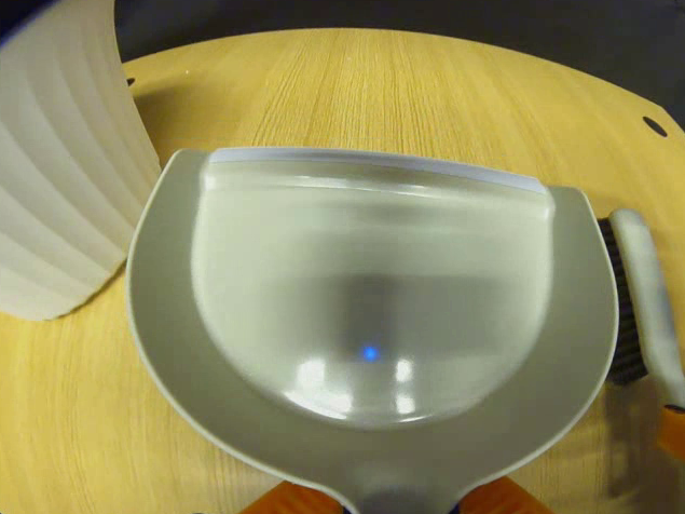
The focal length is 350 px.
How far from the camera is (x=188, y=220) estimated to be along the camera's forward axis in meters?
0.149

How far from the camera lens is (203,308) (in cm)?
14.1

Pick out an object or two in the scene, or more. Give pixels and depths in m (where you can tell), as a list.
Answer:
- white ribbed garbage bin (27, 197)
- wooden table (65, 433)
- pale grey plastic dustpan (372, 310): 0.142 m

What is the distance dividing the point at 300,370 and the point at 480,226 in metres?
0.109

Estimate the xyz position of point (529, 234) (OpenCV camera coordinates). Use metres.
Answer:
(0.089, -0.015, 0.150)

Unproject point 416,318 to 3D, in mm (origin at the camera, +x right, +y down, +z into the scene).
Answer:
(31, 29, 141)

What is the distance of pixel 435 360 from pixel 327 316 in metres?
0.050

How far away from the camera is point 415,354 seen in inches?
5.32

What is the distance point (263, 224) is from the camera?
152mm

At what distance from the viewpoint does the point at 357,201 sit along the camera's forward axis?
0.501 ft

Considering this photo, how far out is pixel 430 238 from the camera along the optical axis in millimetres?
150

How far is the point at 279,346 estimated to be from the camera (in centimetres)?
13.7

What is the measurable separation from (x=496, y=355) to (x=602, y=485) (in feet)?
0.428

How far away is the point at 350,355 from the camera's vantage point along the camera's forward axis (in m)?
0.136

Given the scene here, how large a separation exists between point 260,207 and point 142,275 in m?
0.061
